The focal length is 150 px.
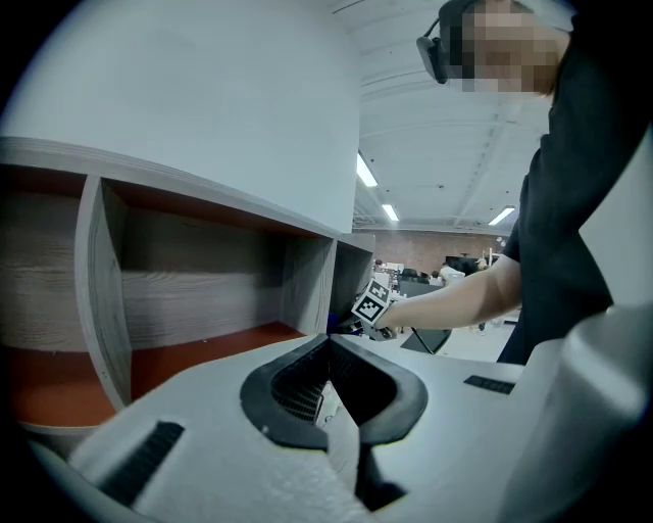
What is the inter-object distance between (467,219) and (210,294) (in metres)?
5.414

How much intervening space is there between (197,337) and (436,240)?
17.470 feet

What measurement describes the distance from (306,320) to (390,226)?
4780mm

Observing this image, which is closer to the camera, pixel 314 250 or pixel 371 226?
pixel 314 250

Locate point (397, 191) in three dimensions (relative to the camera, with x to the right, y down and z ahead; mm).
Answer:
(1647, -1607, 3260)

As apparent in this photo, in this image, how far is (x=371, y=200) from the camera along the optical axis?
12.296 ft

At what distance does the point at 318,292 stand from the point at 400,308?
0.203 m

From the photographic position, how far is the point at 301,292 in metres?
0.326

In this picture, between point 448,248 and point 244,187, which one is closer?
point 244,187

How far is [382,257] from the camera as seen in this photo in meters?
4.554

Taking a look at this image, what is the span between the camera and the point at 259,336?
27.2cm

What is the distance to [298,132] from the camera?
340mm

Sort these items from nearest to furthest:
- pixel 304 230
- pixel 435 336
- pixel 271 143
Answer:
pixel 304 230
pixel 271 143
pixel 435 336

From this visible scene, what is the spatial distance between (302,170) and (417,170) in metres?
2.959

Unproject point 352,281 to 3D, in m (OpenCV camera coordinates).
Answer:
(0.090, 0.077, 0.537)

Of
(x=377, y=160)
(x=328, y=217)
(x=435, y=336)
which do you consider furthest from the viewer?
(x=377, y=160)

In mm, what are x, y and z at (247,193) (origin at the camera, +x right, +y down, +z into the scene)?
(-145, -121, 249)

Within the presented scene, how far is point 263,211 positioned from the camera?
0.160m

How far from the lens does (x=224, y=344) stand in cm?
21.8

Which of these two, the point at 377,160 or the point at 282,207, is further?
the point at 377,160

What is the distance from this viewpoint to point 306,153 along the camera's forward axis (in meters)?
0.379

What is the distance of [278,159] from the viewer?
30.6cm

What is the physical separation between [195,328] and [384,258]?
4.751 meters
